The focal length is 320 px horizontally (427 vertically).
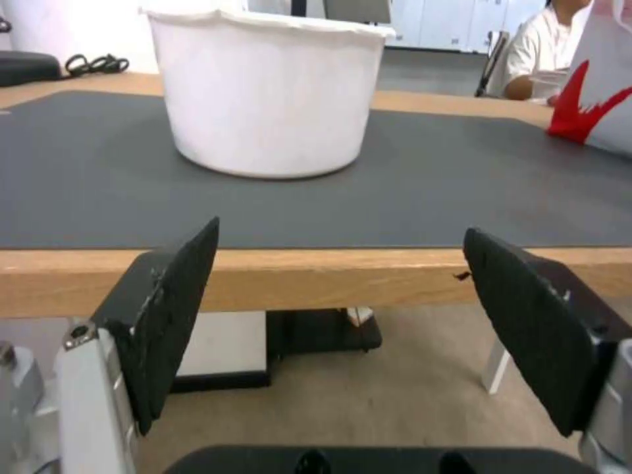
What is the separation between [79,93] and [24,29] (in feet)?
1.215

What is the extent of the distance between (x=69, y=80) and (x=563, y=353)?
761 millimetres

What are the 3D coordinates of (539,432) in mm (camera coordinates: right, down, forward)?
(753, 484, 1069)

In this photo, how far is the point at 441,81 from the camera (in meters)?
3.068

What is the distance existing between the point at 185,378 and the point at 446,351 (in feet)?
3.276

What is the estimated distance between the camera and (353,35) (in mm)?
251

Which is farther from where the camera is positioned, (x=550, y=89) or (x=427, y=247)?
(x=550, y=89)

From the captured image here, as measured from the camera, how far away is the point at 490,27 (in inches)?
109.94

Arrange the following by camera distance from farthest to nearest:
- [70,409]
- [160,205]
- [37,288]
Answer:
[160,205], [37,288], [70,409]

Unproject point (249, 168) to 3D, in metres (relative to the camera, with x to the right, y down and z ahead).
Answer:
(-0.056, -0.046, 0.278)

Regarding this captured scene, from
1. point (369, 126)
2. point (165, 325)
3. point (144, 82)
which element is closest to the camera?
point (165, 325)

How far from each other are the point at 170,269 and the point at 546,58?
2369 mm

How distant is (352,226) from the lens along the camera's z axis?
0.789 ft

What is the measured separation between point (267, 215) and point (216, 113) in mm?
80

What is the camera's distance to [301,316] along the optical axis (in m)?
1.301

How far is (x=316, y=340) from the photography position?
48.08 inches

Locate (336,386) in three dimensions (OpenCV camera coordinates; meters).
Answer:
(0.078, 0.388, 1.142)

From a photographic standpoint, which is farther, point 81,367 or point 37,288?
point 37,288

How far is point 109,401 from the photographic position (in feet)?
0.210

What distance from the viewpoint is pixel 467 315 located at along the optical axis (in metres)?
1.503

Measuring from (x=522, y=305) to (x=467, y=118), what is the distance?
0.571 m

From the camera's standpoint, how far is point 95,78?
0.618 m
